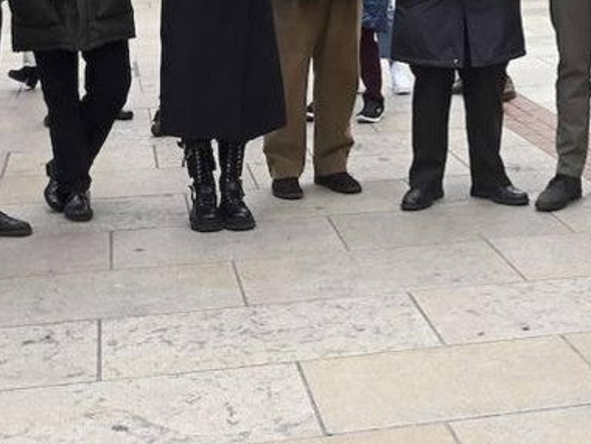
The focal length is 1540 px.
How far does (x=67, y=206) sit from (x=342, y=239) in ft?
4.51

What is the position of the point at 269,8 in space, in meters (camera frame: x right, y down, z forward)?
(-0.11, -0.95, 6.92)

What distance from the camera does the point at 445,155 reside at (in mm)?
7361

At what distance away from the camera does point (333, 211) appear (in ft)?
24.0

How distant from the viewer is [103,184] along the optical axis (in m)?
8.05

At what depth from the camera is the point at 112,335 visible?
5456mm

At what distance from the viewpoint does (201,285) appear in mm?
6069

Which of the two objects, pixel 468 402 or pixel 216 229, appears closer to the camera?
pixel 468 402

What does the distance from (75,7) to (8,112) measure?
12.0 feet

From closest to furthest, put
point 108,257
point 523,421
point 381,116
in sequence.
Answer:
point 523,421
point 108,257
point 381,116

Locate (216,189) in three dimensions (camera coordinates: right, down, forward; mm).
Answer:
(-363, -155, 7315)

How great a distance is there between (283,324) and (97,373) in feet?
2.47

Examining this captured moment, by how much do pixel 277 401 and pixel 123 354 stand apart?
74 cm

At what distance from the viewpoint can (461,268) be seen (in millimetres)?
6166

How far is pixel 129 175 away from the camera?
27.1ft

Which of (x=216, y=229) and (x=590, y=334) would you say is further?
(x=216, y=229)

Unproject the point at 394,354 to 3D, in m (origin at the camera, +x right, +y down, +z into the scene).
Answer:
(0.33, 0.44, 5.11)

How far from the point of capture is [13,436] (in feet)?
14.8

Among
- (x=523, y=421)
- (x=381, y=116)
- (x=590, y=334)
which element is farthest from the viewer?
(x=381, y=116)

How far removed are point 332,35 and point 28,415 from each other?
134 inches

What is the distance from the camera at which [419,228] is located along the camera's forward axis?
689 centimetres

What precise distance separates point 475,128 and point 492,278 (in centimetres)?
146
